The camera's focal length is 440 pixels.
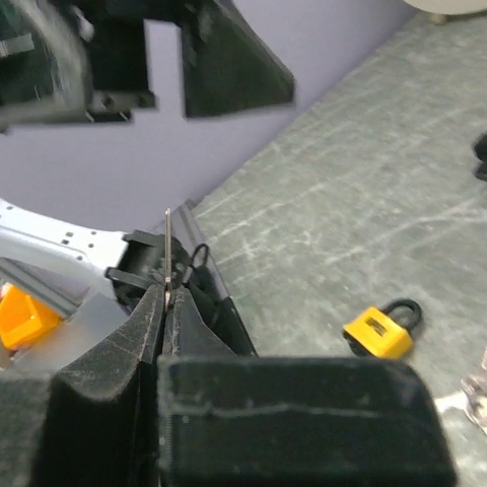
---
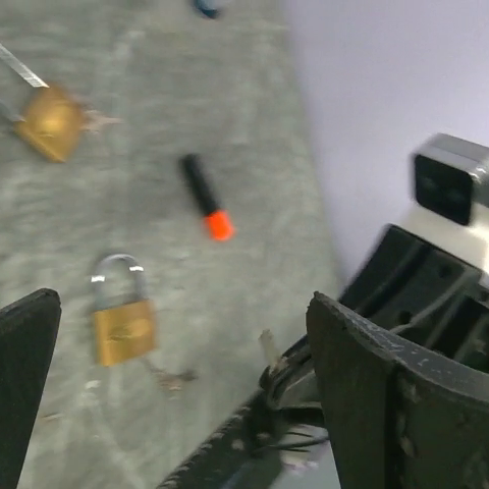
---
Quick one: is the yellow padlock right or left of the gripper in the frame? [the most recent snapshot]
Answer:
Left
